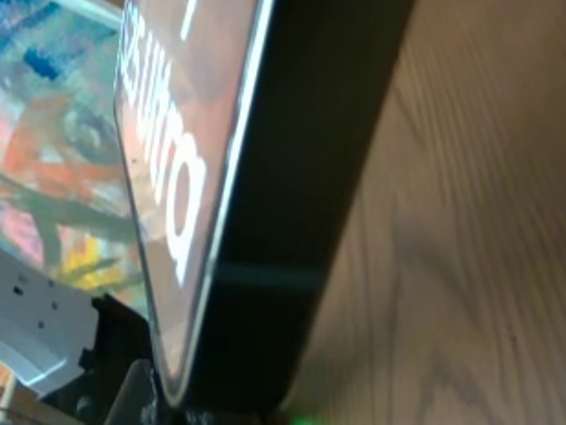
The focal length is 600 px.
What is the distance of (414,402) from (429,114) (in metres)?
0.202

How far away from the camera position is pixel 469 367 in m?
0.344

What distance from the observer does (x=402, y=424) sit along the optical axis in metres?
0.368

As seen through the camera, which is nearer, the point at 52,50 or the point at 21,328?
the point at 21,328

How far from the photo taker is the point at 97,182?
106.1cm

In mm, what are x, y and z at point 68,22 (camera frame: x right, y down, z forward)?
(-313, -280, 823)

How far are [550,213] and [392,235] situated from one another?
0.386ft

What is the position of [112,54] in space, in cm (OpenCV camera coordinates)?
(-25.7, -24.1, 86.3)

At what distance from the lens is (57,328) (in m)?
0.376

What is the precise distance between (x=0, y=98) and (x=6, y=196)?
24.2 centimetres

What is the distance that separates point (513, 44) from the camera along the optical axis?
0.411 metres

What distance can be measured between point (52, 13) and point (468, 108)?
2.080 ft

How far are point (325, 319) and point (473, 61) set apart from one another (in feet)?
0.695

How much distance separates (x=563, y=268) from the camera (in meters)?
0.322

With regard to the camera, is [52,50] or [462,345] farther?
[52,50]

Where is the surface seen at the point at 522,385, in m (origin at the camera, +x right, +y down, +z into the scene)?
(0.111, 0.082, 0.315)

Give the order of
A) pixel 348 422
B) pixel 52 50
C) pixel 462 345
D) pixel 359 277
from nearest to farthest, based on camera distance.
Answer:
pixel 462 345 → pixel 348 422 → pixel 359 277 → pixel 52 50

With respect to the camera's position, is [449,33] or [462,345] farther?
[449,33]

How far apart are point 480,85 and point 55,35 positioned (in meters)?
0.649

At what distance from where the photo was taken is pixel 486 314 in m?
0.348

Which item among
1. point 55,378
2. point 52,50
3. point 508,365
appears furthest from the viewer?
point 52,50

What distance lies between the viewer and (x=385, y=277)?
1.405ft

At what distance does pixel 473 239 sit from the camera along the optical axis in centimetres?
37.6
